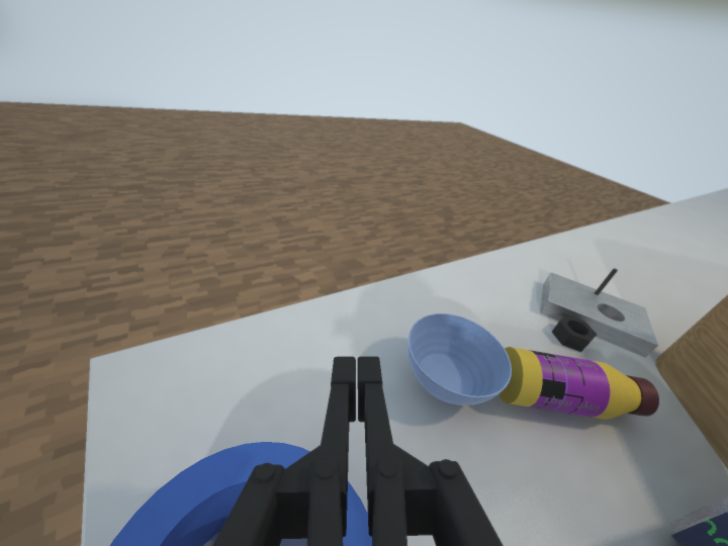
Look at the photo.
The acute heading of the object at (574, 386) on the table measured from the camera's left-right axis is 4°.
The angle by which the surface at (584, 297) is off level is 0°.
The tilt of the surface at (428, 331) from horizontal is 66°.
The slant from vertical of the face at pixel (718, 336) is 0°.
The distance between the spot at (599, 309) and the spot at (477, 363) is 206 mm.
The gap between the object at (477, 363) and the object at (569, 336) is 111 mm.
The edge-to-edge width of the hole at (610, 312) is 28 mm.
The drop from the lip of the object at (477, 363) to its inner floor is 34 mm.
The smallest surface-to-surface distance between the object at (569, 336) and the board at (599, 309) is 7 mm.
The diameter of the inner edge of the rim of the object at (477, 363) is 79 mm.
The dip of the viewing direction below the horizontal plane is 36°.
